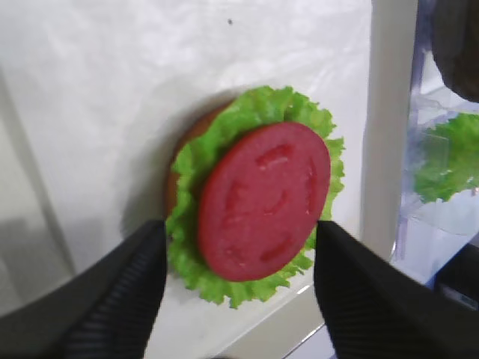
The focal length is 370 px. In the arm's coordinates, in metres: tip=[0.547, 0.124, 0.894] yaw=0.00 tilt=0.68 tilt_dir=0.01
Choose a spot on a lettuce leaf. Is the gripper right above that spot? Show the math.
Lettuce leaf: pixel (198, 247)
Going straight down, the gripper lands at: (173, 199)
Offset right in the picture ≈ 0.010 m
Offset up in the picture ≈ -0.027 m
Picture right, in the arm's axes = (cos(yaw), sin(yaw)) = (cos(0.00), sin(0.00)) = (1.000, 0.000)
Picture up, in the arm's axes = (-sin(yaw), cos(yaw)) = (0.000, 1.000)
Move = offset right * picture right + offset up * picture up = 0.010 * (1.000, 0.000) + (-0.027) * (0.000, 1.000) = (0.010, -0.027) m
Target = tip + move = (0.547, 0.124) + (0.010, -0.027) = (0.557, 0.097) m
Distance to move = sqrt(0.010^2 + (-0.027)^2) = 0.029 m
Lined up (within 0.02 m)? 0.029 >= 0.02, so no
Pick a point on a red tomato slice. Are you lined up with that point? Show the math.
Red tomato slice: pixel (262, 197)
Going straight down, the gripper lands at: (173, 199)
Offset right in the picture ≈ 0.041 m
Offset up in the picture ≈ -0.008 m
Picture right, in the arm's axes = (cos(yaw), sin(yaw)) = (cos(0.00), sin(0.00)) = (1.000, 0.000)
Picture up, in the arm's axes = (-sin(yaw), cos(yaw)) = (0.000, 1.000)
Move = offset right * picture right + offset up * picture up = 0.041 * (1.000, 0.000) + (-0.008) * (0.000, 1.000) = (0.041, -0.008) m
Target = tip + move = (0.547, 0.124) + (0.041, -0.008) = (0.588, 0.116) m
Distance to move = sqrt(0.041^2 + (-0.008)^2) = 0.042 m
Lined up (within 0.02 m)? 0.042 >= 0.02, so no
